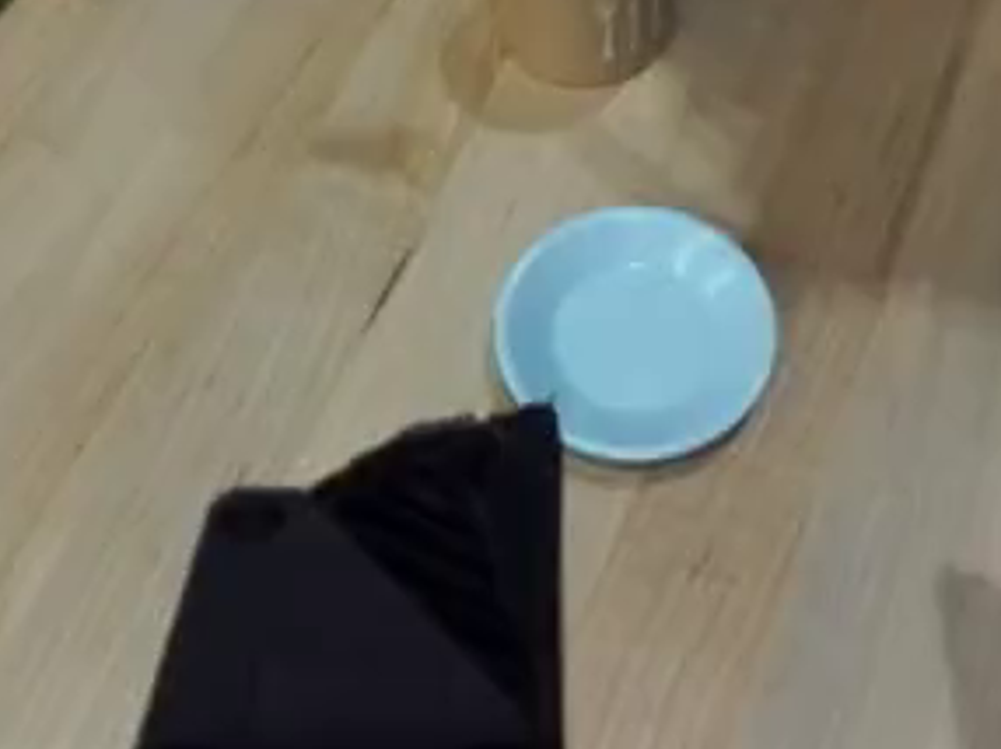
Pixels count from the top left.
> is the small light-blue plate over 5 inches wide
no
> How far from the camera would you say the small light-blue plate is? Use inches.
14.3
